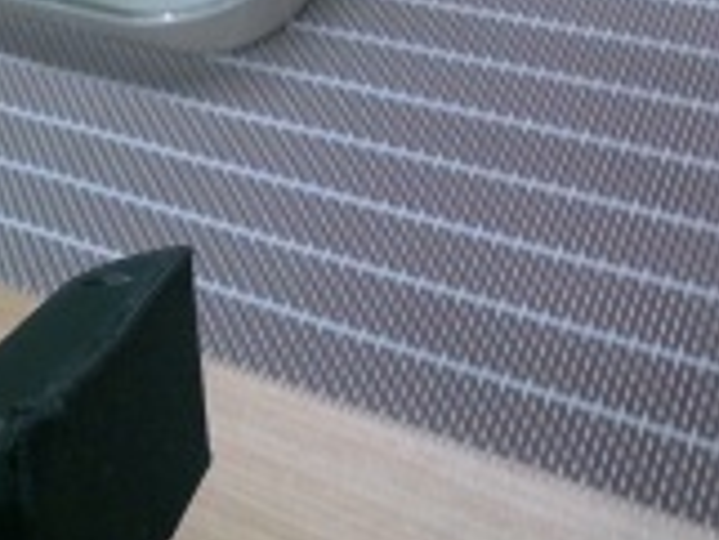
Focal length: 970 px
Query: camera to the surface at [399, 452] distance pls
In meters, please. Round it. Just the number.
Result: 0.16
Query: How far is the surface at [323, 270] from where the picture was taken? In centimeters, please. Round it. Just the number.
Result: 18
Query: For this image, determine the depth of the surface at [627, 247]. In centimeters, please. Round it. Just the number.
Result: 16
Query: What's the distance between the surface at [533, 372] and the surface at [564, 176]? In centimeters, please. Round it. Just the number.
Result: 4
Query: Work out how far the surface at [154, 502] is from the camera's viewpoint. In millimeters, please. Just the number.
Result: 89
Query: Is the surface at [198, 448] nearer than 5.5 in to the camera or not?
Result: Yes
